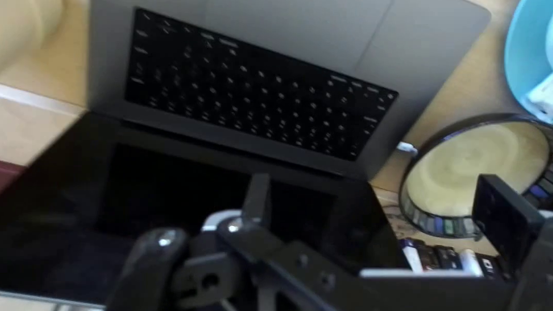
Tell me which of the open laptop at (302, 5) and the spot at (162, 275) is more distant from the lens.
1: the open laptop at (302, 5)
2: the spot at (162, 275)
Answer: 1
the depth at the spot at (3, 228)?
1: 0.070 meters
2: 0.142 meters
3: 0.034 meters
4: 0.289 meters
Answer: 4
Not the pixel distance, the real one: how far is the spot at (250, 85) from the open laptop at (302, 5)?
1: 0.102 meters
2: 0.149 meters
Answer: 1
Quick one: how much further out is the spot at (381, 223) than the spot at (509, 42)?
1: 0.082 meters
2: 0.160 meters
Answer: 1
